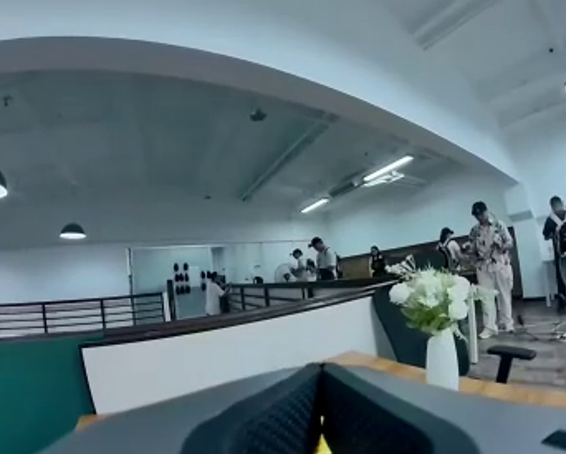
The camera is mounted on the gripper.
distance to the point at column 450, row 40 minus distance to the point at column 353, row 305: 3.7 ft
distance to the point at column 498, row 183 minus distance to the point at column 422, row 27: 5.0 ft
distance to the point at column 177, row 88 minus distance to the point at column 330, row 312: 6.5 ft
